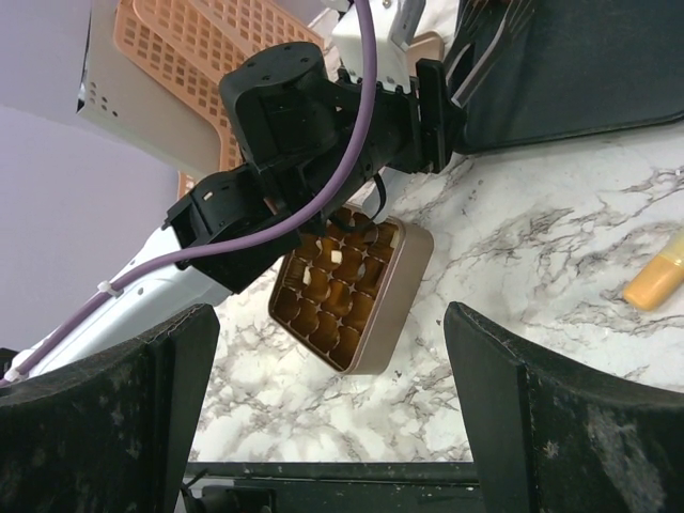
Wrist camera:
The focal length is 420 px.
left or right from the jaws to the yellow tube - Right.
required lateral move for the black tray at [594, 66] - Right.
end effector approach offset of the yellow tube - 4.2in.
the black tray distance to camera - 15.1in.
